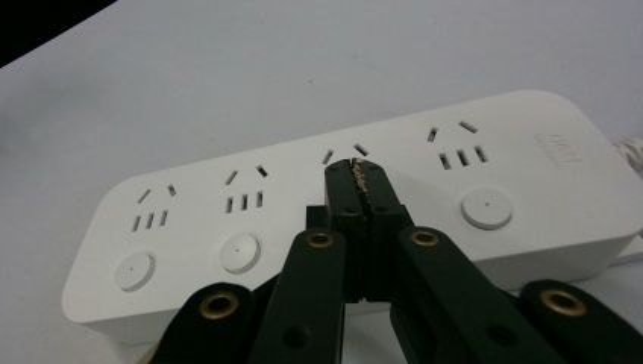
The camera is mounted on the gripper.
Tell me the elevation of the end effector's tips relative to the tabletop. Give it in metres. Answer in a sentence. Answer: The tool tip's height over the tabletop is 0.033 m.
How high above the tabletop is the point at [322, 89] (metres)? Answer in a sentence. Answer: Relative to the tabletop, the height of the point at [322, 89] is 0.000 m.
